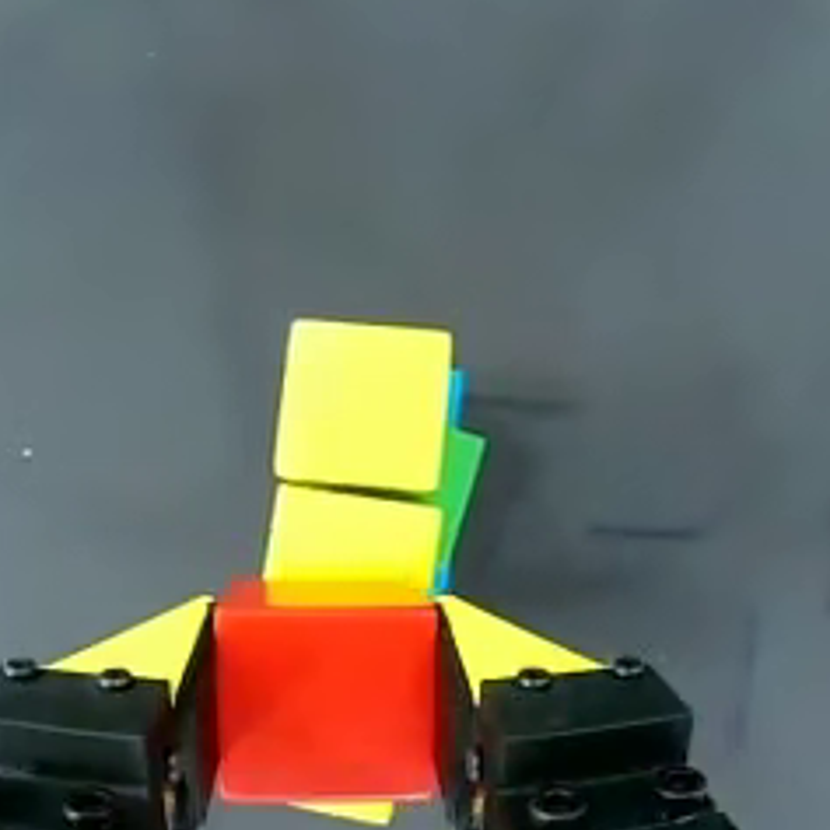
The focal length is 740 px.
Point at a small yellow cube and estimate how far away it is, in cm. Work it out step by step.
Position in the image: (365, 383)
Opposite edges: (283, 398), (447, 414)
Size in pixels = sqrt((447 - 283)^2 + (414 - 398)^2) = 165 px
Actual size ≈ 3.0 cm
Depth = focal length * actual size / size in pixels = 740 * 3.0 / 165 = 13.5 cm
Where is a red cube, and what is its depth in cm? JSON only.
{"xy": [323, 695], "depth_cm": 9.6}
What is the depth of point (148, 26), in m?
0.26
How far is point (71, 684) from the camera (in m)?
0.07
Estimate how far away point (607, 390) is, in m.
0.22
